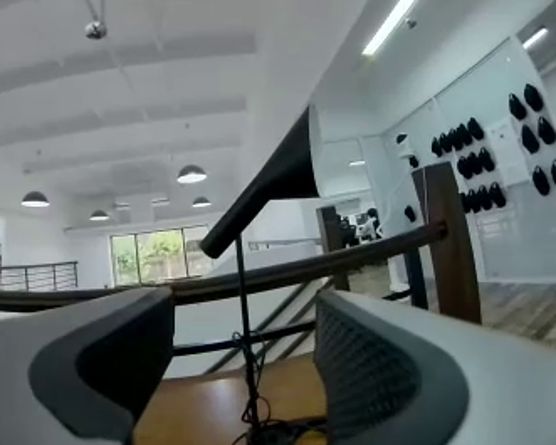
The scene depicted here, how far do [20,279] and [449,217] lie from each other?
8221mm

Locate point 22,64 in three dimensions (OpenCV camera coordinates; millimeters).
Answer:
(-3414, -1948, 1926)

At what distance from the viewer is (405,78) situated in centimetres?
305.6

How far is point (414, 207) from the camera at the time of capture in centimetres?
368.3

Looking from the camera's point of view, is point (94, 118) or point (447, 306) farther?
point (94, 118)

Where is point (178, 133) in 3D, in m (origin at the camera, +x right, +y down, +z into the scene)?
(-2.046, -1.806, 4.749)

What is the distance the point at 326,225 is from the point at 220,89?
3.000 meters

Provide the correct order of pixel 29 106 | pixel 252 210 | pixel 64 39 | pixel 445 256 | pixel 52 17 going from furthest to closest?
pixel 29 106, pixel 64 39, pixel 52 17, pixel 445 256, pixel 252 210

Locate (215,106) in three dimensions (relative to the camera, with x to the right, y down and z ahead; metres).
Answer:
(-1.133, -2.134, 4.260)

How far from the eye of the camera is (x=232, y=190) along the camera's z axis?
6703mm

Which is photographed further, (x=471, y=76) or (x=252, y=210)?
(x=471, y=76)

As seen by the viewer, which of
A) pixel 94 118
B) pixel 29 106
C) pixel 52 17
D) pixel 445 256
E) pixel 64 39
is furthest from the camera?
pixel 94 118

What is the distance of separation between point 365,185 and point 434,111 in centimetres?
162.4

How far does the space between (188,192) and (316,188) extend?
21.537 ft

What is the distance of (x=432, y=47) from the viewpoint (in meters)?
2.465

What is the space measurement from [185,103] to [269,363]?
14.125 ft

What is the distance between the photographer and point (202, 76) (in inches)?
131.47

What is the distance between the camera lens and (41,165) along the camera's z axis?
410.1cm

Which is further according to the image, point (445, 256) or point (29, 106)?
point (29, 106)

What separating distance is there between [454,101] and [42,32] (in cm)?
506.1

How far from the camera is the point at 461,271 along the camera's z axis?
1101mm

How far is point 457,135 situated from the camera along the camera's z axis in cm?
263.2

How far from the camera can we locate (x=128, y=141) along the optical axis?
4.515m
